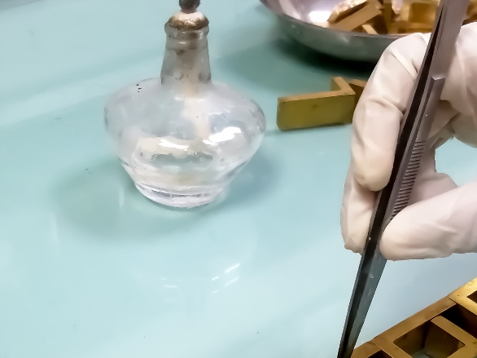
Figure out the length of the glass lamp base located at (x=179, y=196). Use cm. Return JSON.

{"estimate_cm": 4.1}

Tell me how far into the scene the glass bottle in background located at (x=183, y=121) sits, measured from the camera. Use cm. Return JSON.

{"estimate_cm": 50.2}

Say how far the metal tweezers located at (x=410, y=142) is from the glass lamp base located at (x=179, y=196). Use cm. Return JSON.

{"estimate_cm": 16.5}

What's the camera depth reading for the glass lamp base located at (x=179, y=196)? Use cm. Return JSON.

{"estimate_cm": 50.0}

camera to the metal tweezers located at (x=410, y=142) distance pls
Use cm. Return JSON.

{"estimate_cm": 36.0}

